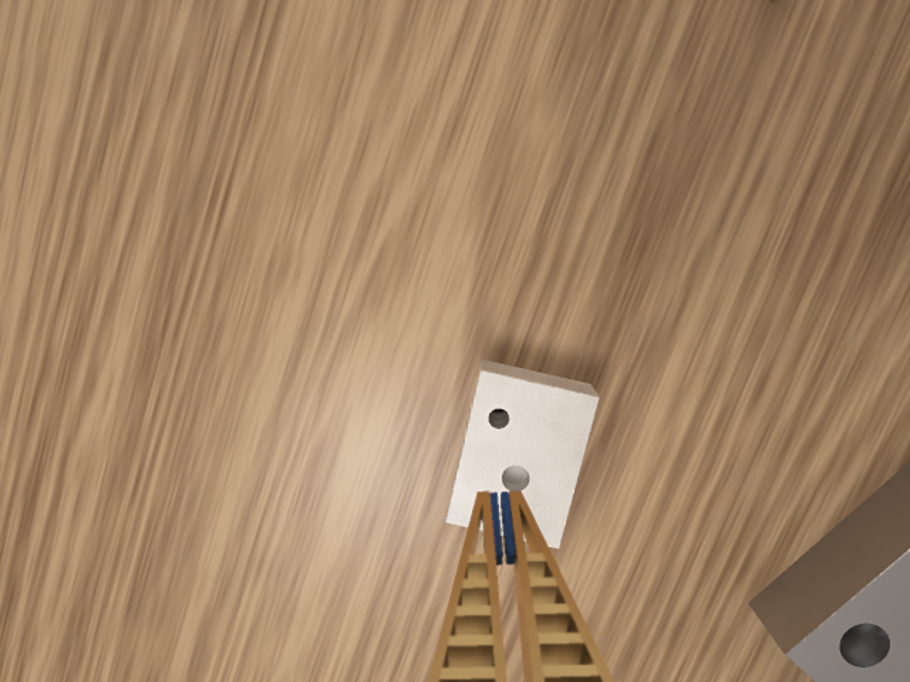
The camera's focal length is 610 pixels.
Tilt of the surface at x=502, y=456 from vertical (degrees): 90
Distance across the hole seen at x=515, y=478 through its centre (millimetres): 13
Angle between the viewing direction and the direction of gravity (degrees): 10
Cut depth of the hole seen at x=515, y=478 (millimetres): 10
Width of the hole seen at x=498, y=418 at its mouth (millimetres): 10
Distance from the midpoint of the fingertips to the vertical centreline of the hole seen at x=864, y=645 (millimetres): 212
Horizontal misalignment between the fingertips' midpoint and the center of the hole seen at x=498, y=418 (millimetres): 25
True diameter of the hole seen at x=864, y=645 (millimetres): 22
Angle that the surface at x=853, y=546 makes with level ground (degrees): 90
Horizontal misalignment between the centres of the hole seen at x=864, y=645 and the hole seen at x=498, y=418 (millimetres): 196
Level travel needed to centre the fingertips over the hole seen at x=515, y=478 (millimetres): 56
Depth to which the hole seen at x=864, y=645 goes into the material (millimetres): 21
